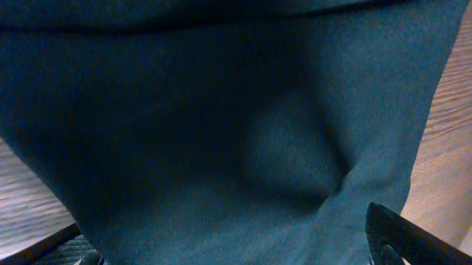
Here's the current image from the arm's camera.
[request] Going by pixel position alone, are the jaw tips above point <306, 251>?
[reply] yes
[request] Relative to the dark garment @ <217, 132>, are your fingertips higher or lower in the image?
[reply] lower
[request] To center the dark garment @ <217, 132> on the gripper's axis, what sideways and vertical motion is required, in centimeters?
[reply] 1 centimeter to the left, 3 centimeters up
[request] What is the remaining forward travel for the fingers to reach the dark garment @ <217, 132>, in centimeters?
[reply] 2 centimeters
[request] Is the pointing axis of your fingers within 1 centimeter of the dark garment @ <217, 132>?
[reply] no
